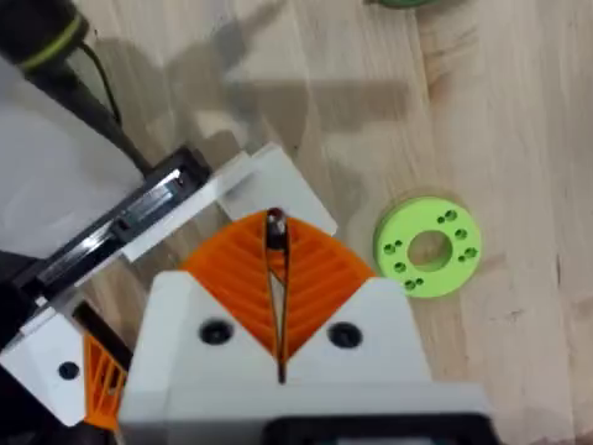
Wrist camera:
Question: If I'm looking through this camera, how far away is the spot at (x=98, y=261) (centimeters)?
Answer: 20.6 cm.

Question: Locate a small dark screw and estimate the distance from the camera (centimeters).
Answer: (x=274, y=229), 16.1 cm

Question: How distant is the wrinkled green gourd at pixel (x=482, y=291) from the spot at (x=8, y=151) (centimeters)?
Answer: This photo doesn't show any wrinkled green gourd.

